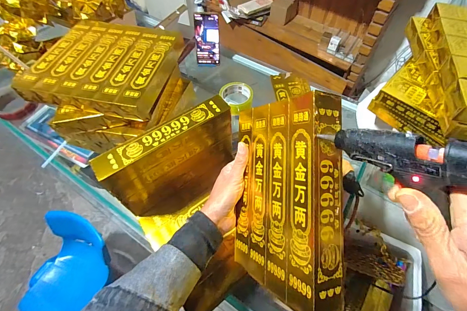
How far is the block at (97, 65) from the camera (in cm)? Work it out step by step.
Edge pixels: (15, 74), (156, 101)
Real span across the line of sight ≈ 30.9 cm
Span in pixels = √((156 - 15)² + (101 - 74)²) = 144 px
Focal length ≈ 260 px
Depth = focal length · real span / span in pixels = 260 · 30.9 / 144 = 55.8 cm
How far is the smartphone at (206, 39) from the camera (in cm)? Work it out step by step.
Edge pixels: (205, 12), (208, 65)
Real span across the line of sight ≈ 16.6 cm
Span in pixels = √((208 - 205)² + (65 - 12)²) = 53 px
Depth = focal length · real span / span in pixels = 260 · 16.6 / 53 = 81.4 cm
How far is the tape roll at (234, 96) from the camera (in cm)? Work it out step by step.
Edge pixels: (229, 83), (246, 109)
Real span across the line of sight ≈ 9.0 cm
Span in pixels = √((246 - 229)² + (109 - 83)²) = 31 px
Depth = focal length · real span / span in pixels = 260 · 9.0 / 31 = 75.5 cm
